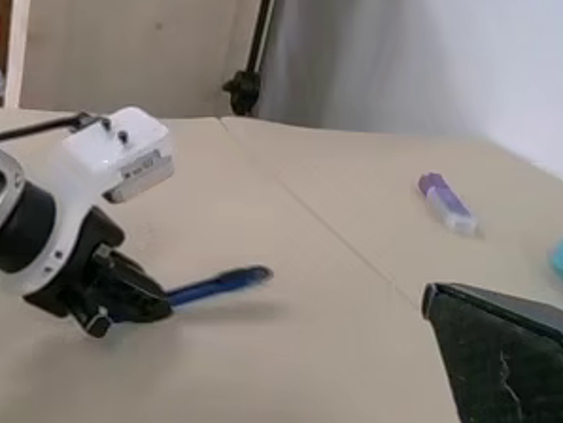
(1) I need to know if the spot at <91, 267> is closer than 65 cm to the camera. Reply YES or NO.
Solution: YES.
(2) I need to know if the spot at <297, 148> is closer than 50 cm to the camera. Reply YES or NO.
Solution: NO.
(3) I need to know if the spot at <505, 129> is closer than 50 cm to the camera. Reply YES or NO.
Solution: NO.
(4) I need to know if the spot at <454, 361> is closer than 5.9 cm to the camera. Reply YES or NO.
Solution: NO.
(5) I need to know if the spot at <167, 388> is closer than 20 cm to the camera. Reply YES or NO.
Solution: NO.
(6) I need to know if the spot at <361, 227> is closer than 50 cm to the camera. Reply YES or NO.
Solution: NO.
